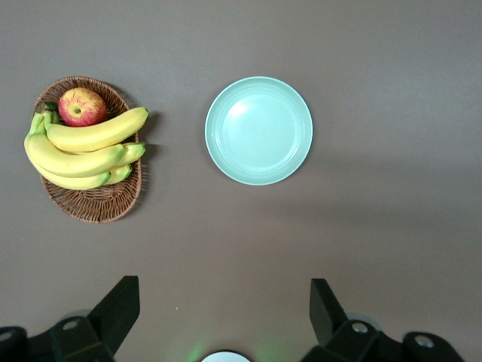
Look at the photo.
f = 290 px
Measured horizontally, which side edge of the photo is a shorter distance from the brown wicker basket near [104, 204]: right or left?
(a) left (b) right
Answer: (a) left
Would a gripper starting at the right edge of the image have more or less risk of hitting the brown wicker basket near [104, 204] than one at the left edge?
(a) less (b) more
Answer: (a) less
